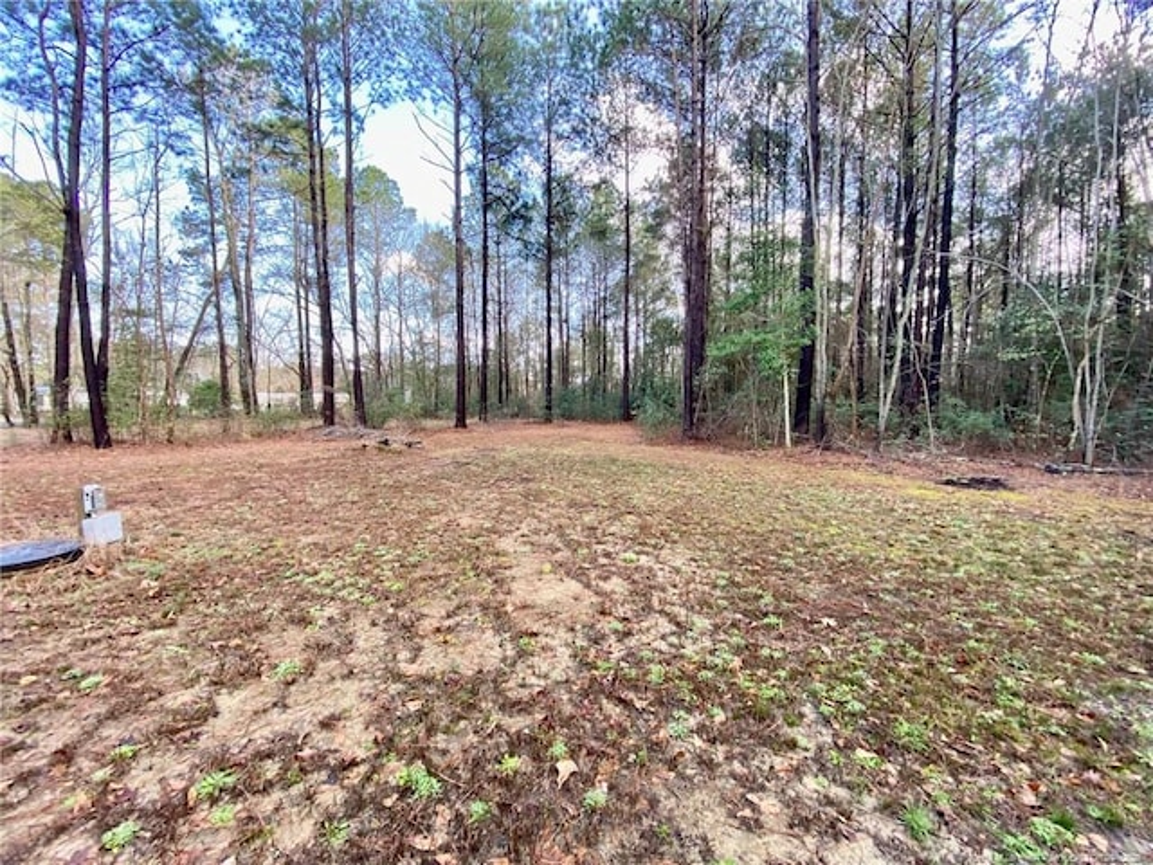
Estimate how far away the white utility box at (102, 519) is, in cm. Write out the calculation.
Endpoints: (98, 483), (98, 547)
Physical size ≈ 39.2 cm
Size in the image = 547 - 483 = 64 px
Focal length ≈ 470 px
Distance = focal length * physical size / size in the image = 470 * 39.2 / 64 = 287.9 cm
